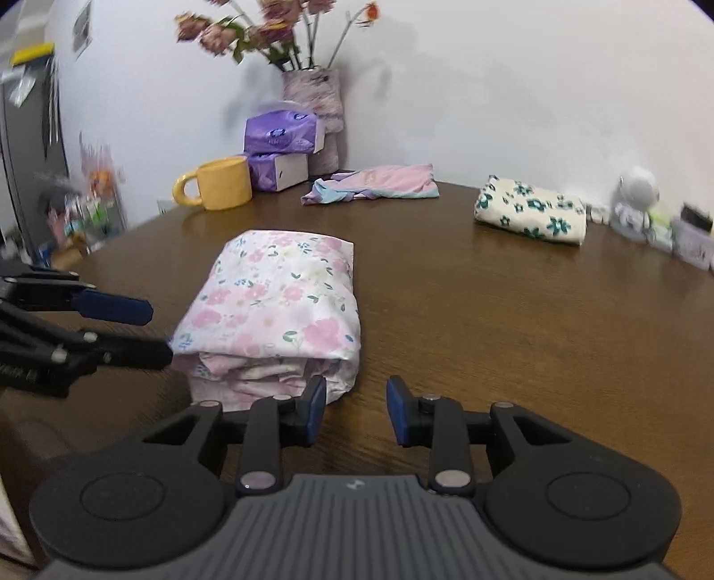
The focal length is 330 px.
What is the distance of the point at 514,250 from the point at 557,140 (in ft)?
1.110

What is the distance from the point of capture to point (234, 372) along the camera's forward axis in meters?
0.164

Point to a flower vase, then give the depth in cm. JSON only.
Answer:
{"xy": [312, 89], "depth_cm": 57.5}

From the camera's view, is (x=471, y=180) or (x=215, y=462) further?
(x=471, y=180)

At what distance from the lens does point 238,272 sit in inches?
8.15

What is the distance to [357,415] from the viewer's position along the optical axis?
193mm

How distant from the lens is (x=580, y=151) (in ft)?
1.609

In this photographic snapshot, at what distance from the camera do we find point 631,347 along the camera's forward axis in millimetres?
227

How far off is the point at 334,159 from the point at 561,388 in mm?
659

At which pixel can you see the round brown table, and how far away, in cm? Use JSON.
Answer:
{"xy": [513, 321], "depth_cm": 26.5}

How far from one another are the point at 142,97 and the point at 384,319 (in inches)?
56.84

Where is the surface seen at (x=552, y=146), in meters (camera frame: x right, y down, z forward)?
(0.380, -0.303, 0.517)

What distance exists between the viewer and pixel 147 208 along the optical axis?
132.2 cm

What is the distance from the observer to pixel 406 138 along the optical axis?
65.8cm

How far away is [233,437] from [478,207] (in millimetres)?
437

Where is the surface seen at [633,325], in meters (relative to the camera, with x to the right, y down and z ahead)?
(0.279, 0.024, 0.251)

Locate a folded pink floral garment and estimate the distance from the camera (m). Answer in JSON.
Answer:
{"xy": [276, 294], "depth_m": 0.189}

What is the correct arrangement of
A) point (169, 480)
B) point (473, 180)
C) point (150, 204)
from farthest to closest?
point (150, 204)
point (473, 180)
point (169, 480)

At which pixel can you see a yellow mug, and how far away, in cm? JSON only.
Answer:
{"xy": [223, 183], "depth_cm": 50.4}

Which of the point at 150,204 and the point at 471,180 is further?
the point at 150,204

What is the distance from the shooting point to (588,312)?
0.271m
